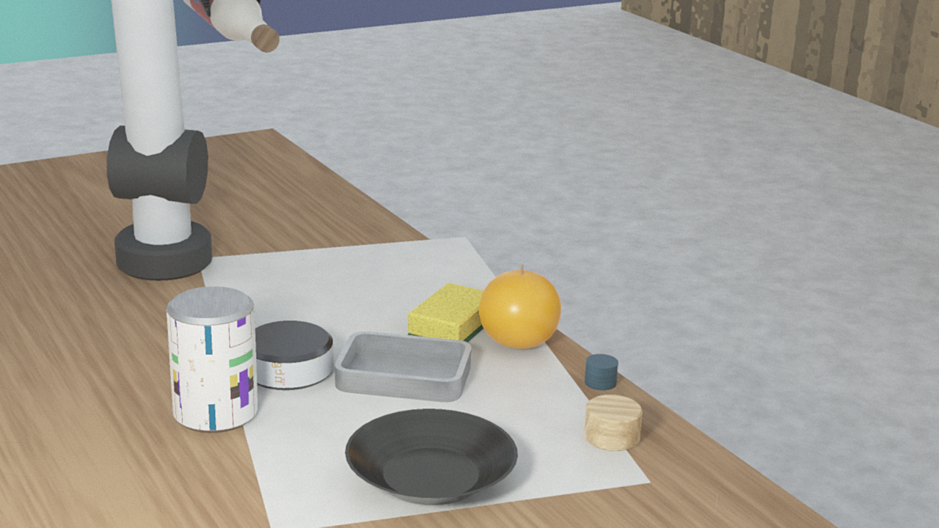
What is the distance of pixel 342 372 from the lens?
4.103ft

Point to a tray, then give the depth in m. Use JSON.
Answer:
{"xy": [403, 367], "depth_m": 1.301}

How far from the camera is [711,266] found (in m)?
3.724

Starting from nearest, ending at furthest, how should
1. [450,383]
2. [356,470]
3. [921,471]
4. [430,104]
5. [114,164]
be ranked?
[356,470] < [450,383] < [114,164] < [921,471] < [430,104]

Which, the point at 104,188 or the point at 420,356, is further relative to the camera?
the point at 104,188

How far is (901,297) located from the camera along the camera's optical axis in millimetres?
3571

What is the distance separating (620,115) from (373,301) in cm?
368.1

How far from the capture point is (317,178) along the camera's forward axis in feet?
5.891

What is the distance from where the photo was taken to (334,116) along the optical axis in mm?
4903

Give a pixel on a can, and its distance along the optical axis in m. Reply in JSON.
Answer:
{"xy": [293, 355], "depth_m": 1.247}

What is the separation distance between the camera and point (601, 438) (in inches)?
46.13

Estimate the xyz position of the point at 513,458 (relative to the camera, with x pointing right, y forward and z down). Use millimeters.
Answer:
(36, 1112, 159)

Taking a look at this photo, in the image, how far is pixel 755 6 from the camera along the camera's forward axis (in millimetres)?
5793

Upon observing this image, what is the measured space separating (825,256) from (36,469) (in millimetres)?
3023

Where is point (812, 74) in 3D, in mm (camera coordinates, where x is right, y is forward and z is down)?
(1396, 5545, -772)

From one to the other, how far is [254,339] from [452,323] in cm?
22.8

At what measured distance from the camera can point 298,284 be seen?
1.478 metres

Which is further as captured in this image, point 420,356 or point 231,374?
point 420,356

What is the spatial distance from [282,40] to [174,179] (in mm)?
4579
